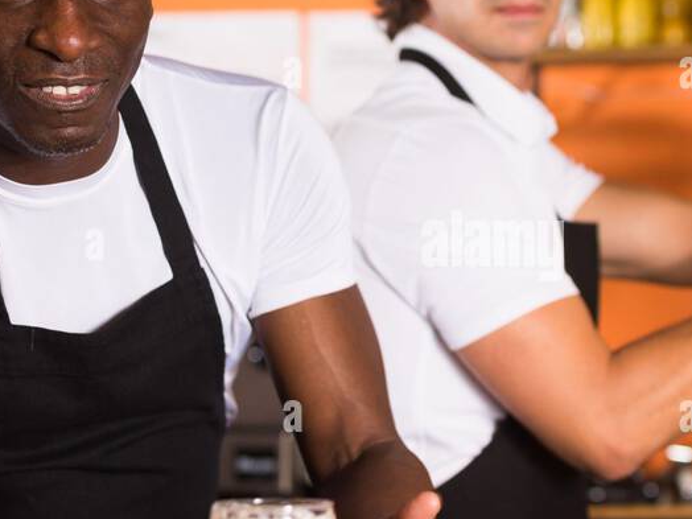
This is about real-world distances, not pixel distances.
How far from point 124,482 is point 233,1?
2.43m

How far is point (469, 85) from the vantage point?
1.86 metres

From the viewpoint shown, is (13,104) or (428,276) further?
(428,276)

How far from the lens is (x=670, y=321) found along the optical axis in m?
3.59

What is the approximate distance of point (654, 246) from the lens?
2243 millimetres

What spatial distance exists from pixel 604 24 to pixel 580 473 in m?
1.86

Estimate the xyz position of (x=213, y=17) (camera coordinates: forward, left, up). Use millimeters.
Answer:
(3768, 281, 515)

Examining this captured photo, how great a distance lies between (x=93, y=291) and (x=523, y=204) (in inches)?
17.9

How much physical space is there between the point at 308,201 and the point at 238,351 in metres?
0.15

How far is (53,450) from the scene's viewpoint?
4.69 feet

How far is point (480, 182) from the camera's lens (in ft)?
5.46

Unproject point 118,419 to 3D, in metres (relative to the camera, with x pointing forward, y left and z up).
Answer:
(1.45, 0.19, -0.13)

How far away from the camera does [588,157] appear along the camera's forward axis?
143 inches

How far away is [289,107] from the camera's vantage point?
1501 mm

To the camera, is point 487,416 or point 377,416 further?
point 487,416

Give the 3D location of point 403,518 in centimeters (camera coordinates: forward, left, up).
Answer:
(104, -3, -16)

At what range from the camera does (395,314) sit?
1.68 m

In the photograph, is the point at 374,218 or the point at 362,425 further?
the point at 374,218

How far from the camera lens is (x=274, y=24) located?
375 cm

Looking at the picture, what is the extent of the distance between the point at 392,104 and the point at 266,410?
153cm

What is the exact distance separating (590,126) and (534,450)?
1989 mm
